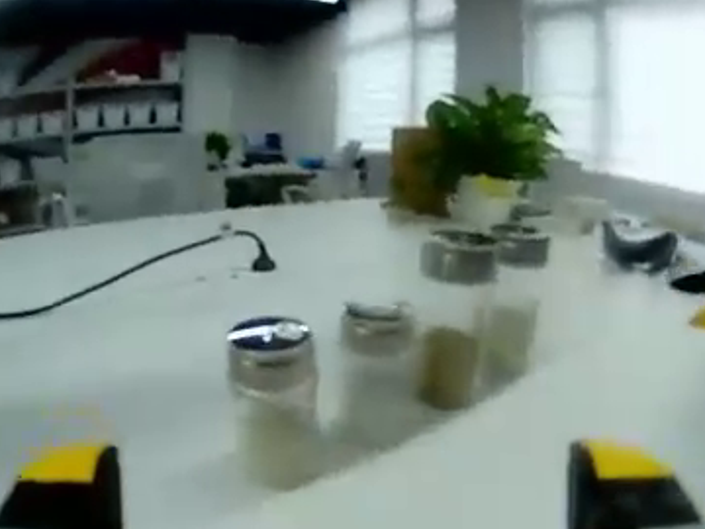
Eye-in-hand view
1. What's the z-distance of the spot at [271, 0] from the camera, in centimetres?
It's about 434 centimetres away.
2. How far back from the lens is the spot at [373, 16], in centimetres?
Approximately 366 centimetres.
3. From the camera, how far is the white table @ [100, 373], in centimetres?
Maybe 29 centimetres.
